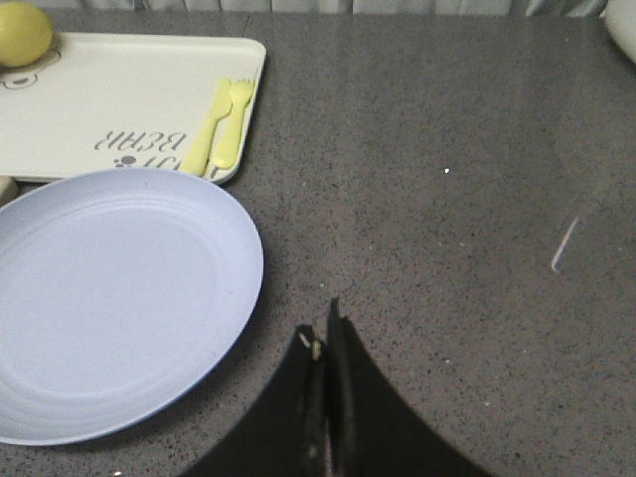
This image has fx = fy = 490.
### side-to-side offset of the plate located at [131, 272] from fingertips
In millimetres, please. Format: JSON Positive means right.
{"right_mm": -144}

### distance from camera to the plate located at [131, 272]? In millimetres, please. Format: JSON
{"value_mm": 374}

